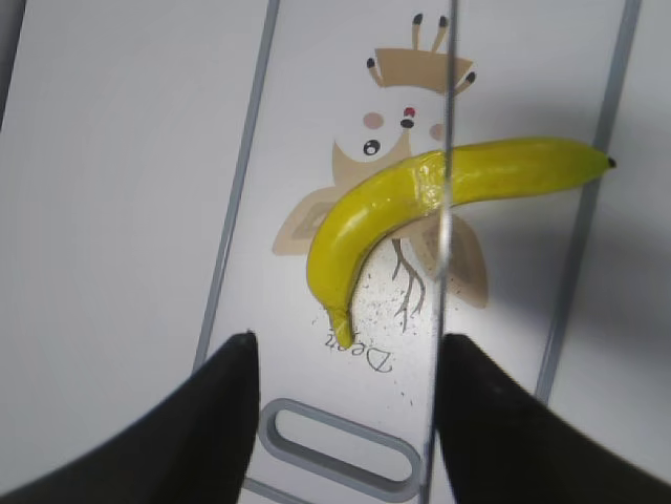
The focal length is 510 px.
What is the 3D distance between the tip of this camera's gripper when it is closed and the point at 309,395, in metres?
0.23

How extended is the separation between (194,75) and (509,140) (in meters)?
0.22

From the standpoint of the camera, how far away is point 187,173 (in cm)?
36.7

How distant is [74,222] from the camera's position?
39.4cm

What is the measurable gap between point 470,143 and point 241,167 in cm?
15.2

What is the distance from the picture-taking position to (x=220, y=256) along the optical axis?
14.03 inches

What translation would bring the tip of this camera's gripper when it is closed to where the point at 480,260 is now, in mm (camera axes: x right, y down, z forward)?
(83, -18, 188)

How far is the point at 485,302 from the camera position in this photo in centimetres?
30.8

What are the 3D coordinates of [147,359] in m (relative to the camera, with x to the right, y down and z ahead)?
(-0.140, 0.090, 0.378)

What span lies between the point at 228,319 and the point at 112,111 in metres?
0.18

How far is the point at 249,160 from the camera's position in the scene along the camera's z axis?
351mm

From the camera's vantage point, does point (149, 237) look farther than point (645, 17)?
Yes

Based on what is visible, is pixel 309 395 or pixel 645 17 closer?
pixel 645 17

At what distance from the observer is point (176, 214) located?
0.37 meters

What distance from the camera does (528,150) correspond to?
0.27 m

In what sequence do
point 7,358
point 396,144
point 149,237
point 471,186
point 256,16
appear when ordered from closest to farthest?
1. point 471,186
2. point 396,144
3. point 256,16
4. point 149,237
5. point 7,358

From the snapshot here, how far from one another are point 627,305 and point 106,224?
352mm

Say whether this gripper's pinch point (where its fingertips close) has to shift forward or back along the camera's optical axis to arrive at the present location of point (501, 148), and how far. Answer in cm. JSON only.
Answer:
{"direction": "forward", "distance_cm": 15.5}

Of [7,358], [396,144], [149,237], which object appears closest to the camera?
[396,144]

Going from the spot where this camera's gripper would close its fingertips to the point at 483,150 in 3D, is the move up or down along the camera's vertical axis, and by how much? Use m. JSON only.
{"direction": "up", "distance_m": 0.079}

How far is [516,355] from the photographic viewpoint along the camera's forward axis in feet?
1.00

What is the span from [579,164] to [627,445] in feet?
0.53

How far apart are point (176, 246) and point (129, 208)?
0.05 m

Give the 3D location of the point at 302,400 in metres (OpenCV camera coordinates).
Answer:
(-0.024, 0.109, 0.342)

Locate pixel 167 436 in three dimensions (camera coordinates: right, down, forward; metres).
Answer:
(-0.025, 0.029, 0.076)

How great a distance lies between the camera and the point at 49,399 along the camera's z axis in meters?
0.40
